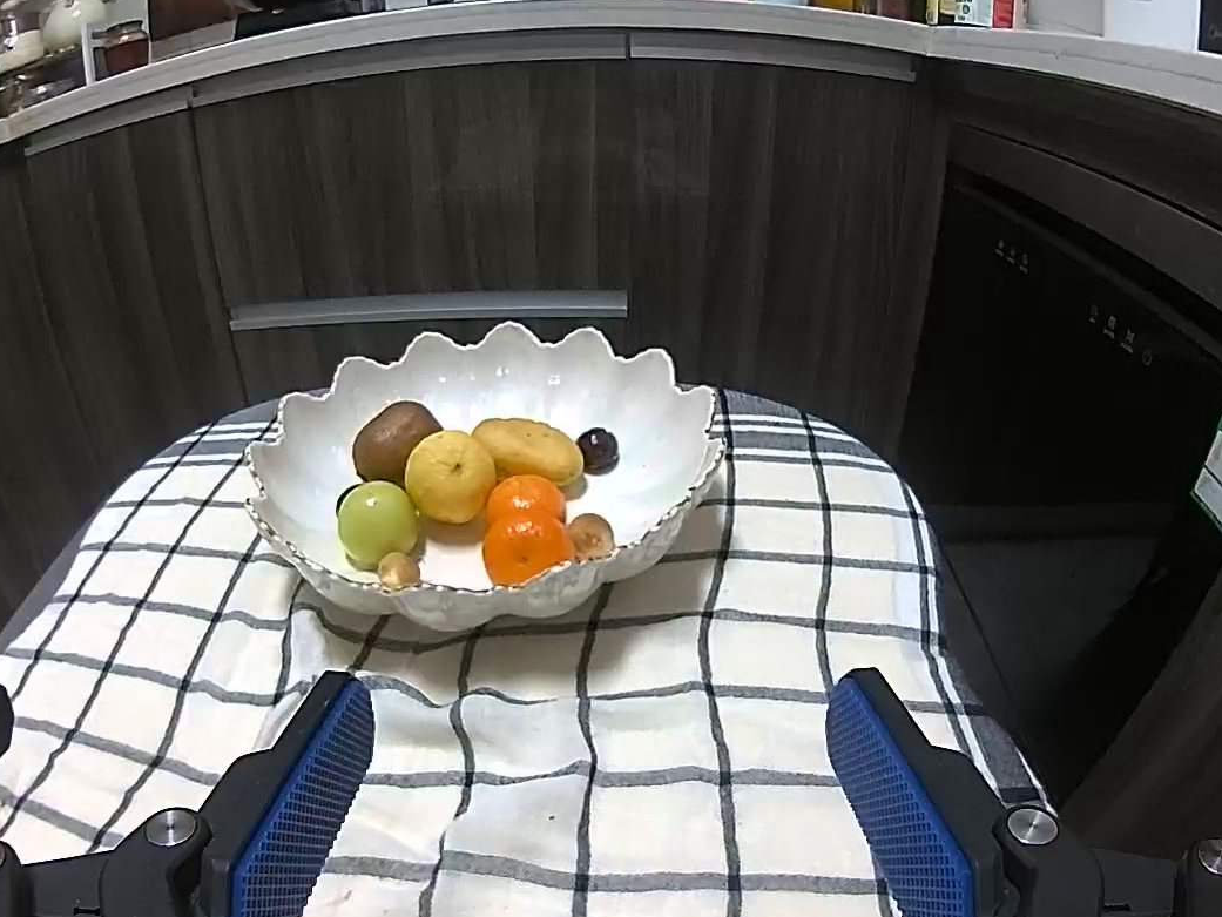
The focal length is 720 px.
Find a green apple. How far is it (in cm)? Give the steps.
Position in the image: (378, 523)
Edges: (357, 486), (391, 554)
Size in the image = √((391 - 357)² + (554 - 486)²) = 76 px
True size ≈ 4.3 cm
Depth = focal length · true size / size in the image = 720 · 4.3 / 76 = 40.7 cm
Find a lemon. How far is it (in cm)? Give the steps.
Position in the image: (451, 476)
Edges: (435, 523), (465, 432)
Size in the image = √((465 - 435)² + (523 - 432)²) = 96 px
True size ≈ 5.6 cm
Depth = focal length · true size / size in the image = 720 · 5.6 / 96 = 42.0 cm
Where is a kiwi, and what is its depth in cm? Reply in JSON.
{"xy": [397, 437], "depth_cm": 44.7}
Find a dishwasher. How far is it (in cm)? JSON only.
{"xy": [1093, 370], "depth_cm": 50.6}
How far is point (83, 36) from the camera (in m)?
0.977
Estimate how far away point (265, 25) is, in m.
0.893
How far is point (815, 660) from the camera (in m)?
0.356
